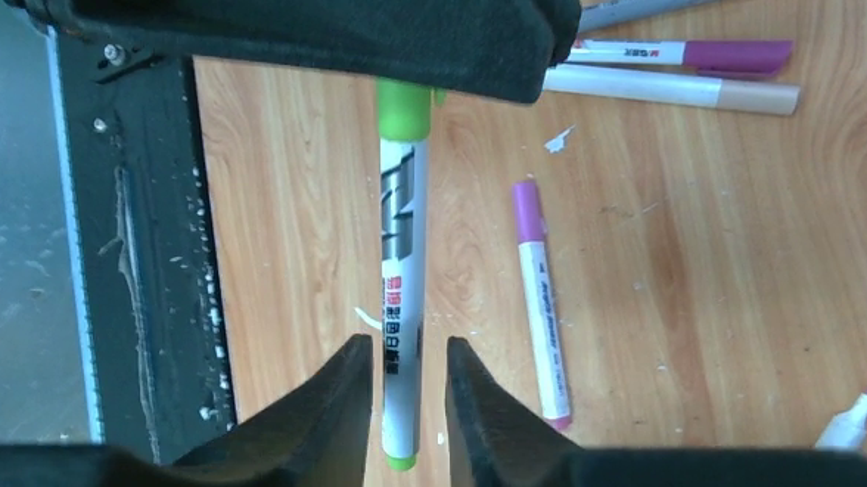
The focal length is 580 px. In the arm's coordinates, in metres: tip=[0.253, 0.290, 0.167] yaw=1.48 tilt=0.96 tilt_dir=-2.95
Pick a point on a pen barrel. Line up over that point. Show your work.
Pen barrel: pixel (403, 161)
Spot straight below the gripper: (408, 352)
Offset right in the image ≈ 0.012 m
Offset up in the image ≈ 0.041 m
Image right, in the arm's axes = (cos(yaw), sin(yaw)) = (cos(1.48), sin(1.48)) = (0.091, 0.996)
Image up, in the arm's axes = (-sin(yaw), cos(yaw)) = (-0.996, 0.091)
Move = offset right × image right + offset up × image up = 0.012 × (0.091, 0.996) + 0.041 × (-0.996, 0.091) = (-0.040, 0.016) m
Goal = tip + move = (0.253, 0.290) + (-0.040, 0.016) = (0.213, 0.306) m
Distance to move = √((-0.040)² + 0.016²) = 0.043 m
Lined up already (within 0.02 m)? 0.043 ≥ 0.02, so no
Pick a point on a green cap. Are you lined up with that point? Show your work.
Green cap: pixel (403, 102)
Spot straight below the gripper: (408, 352)
Offset right in the image ≈ 0.015 m
Offset up in the image ≈ 0.052 m
Image right, in the arm's axes = (cos(yaw), sin(yaw)) = (cos(1.48), sin(1.48)) = (0.091, 0.996)
Image up, in the arm's axes = (-sin(yaw), cos(yaw)) = (-0.996, 0.091)
Move = offset right × image right + offset up × image up = 0.015 × (0.091, 0.996) + 0.052 × (-0.996, 0.091) = (-0.050, 0.020) m
Goal = tip + move = (0.253, 0.290) + (-0.050, 0.020) = (0.203, 0.310) m
Distance to move = √((-0.050)² + 0.020²) = 0.054 m
Lined up (within 0.02 m)? 0.054 ≥ 0.02, so no
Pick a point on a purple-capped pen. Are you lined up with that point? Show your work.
Purple-capped pen: pixel (714, 58)
Spot straight below the gripper: (408, 352)
Offset right in the image ≈ 0.085 m
Offset up in the image ≈ 0.120 m
Image right, in the arm's axes = (cos(yaw), sin(yaw)) = (cos(1.48), sin(1.48)) = (0.091, 0.996)
Image up, in the arm's axes = (-sin(yaw), cos(yaw)) = (-0.996, 0.091)
Move = offset right × image right + offset up × image up = 0.085 × (0.091, 0.996) + 0.120 × (-0.996, 0.091) = (-0.112, 0.096) m
Goal = tip + move = (0.253, 0.290) + (-0.112, 0.096) = (0.141, 0.386) m
Distance to move = √((-0.112)² + 0.096²) = 0.148 m
Lined up (within 0.02 m)? 0.148 ≥ 0.02, so no
